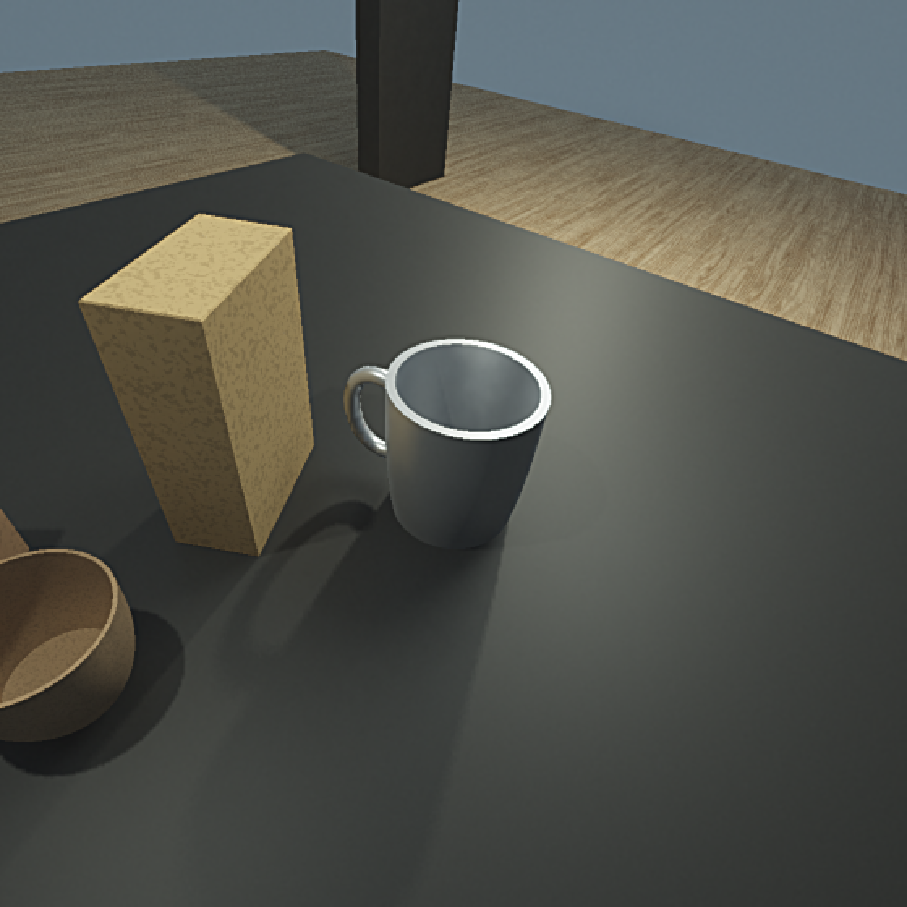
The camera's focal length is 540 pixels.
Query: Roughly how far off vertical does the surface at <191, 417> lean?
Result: 0 deg.
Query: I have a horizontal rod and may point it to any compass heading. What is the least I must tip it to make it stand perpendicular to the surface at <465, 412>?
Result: 3 deg.
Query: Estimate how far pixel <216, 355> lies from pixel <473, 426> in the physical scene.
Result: 0.179 metres.
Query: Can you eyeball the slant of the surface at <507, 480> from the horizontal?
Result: 88 deg.
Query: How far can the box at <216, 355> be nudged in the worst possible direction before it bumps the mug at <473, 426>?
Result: 0.026 metres.
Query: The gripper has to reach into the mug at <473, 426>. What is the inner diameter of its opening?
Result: 0.080 metres.
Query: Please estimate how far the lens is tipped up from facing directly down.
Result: 47 deg.
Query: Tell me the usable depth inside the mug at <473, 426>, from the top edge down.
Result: 0.089 metres.
